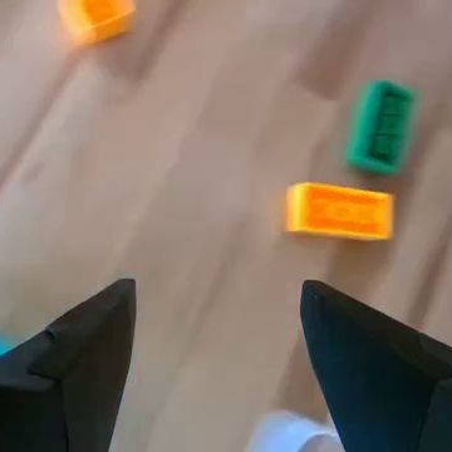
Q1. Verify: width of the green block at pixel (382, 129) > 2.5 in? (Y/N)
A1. N

